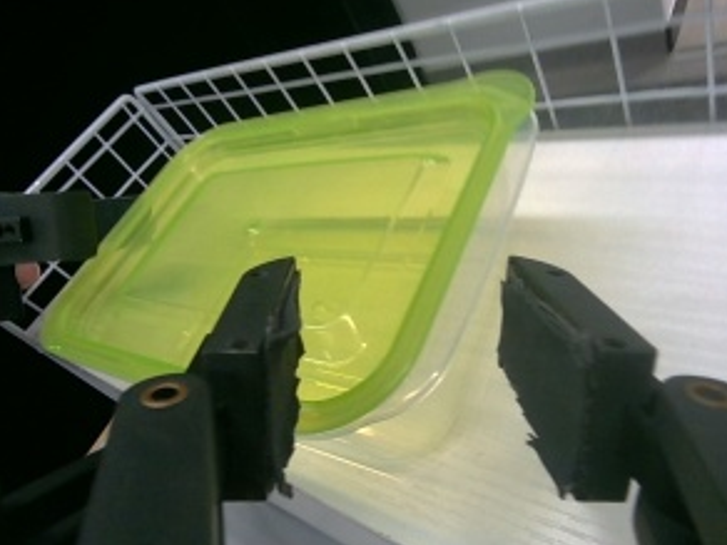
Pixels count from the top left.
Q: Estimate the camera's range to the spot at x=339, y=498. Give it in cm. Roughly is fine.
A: Around 37 centimeters.
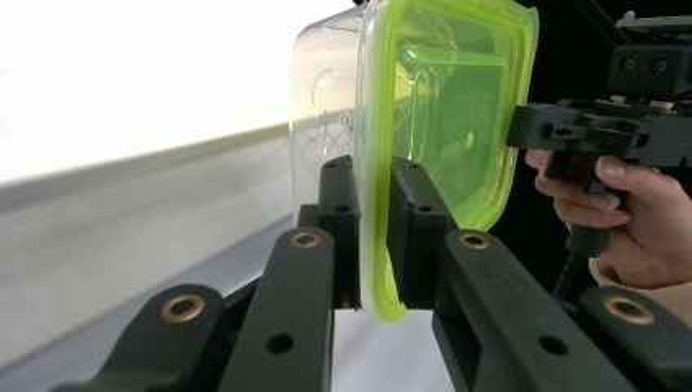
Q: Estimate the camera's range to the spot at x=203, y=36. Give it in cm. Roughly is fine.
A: Around 49 centimeters.
